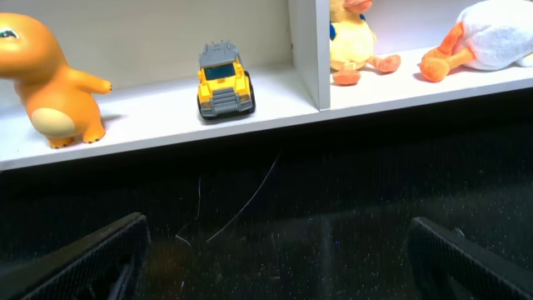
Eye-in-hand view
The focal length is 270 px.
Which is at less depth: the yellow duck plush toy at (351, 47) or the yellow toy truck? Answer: the yellow toy truck
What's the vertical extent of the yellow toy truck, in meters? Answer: 0.071 m
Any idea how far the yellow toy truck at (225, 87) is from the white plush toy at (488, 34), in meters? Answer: 0.286 m
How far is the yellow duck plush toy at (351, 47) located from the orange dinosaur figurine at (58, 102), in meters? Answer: 0.337 m
